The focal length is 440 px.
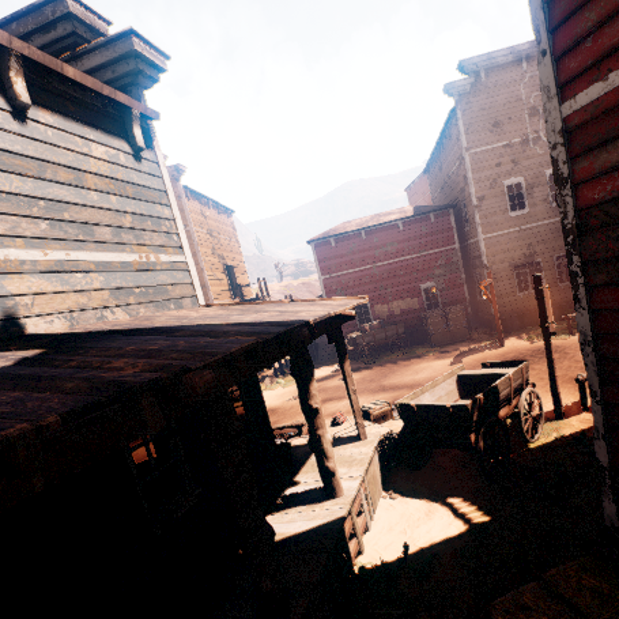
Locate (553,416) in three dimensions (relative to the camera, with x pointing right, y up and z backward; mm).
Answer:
(5792, -2556, -9562)

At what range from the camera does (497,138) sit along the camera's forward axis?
20.9m

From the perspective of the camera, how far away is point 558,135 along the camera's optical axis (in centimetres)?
367

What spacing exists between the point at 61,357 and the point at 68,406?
145 cm

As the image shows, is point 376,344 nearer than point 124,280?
No

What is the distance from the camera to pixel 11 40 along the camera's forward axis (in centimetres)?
501

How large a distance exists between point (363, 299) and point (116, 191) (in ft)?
14.3

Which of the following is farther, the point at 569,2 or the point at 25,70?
the point at 25,70

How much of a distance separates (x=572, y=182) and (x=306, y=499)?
5408mm

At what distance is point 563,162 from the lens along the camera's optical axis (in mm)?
3658

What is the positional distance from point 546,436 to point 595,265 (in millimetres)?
6563

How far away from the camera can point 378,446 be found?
28.4ft

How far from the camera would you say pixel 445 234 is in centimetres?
2424

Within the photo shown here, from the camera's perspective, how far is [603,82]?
10.5ft

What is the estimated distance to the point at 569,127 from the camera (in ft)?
11.7

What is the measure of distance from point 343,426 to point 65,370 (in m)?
8.18

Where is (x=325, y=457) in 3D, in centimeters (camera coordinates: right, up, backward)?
(26, -221, -622)

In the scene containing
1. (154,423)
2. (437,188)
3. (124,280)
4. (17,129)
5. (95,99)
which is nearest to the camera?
(154,423)

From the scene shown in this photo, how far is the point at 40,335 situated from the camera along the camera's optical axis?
438cm

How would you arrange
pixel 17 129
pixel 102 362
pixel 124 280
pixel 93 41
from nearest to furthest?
pixel 102 362 → pixel 17 129 → pixel 124 280 → pixel 93 41

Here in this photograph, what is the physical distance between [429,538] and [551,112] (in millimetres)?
5805

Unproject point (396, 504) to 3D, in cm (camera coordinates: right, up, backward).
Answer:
(162, -360, -755)

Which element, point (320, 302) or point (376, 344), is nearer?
point (320, 302)
